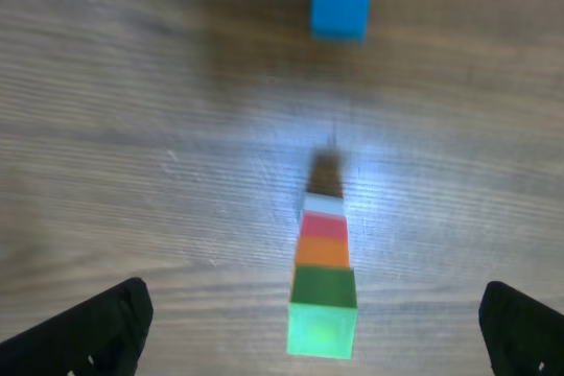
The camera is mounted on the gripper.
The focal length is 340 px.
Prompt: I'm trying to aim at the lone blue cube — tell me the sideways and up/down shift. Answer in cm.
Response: Right: 0.9 cm / up: 7.0 cm.

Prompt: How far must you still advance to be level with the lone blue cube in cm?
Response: 10.6 cm.

